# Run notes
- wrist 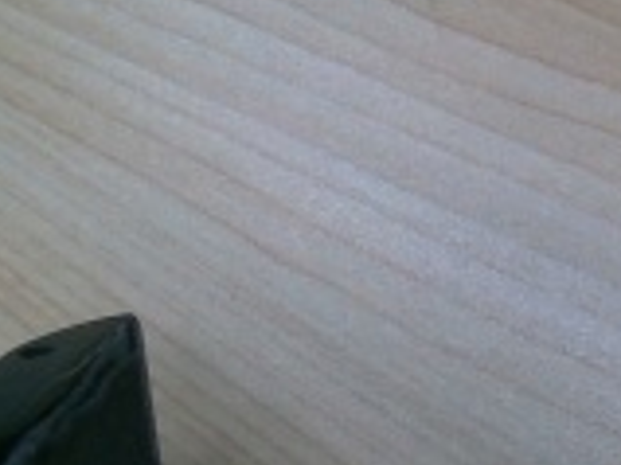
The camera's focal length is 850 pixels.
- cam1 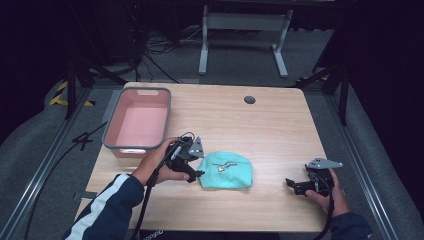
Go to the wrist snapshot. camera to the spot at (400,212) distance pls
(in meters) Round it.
Around 0.11 metres.
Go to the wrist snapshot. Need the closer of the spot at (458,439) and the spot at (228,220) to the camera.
The spot at (458,439).
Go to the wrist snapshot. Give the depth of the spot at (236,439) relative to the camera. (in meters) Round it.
Around 0.10 metres.
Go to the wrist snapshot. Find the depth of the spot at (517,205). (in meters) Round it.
Around 0.11 metres.
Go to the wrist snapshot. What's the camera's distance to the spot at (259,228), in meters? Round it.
Around 0.12 metres.
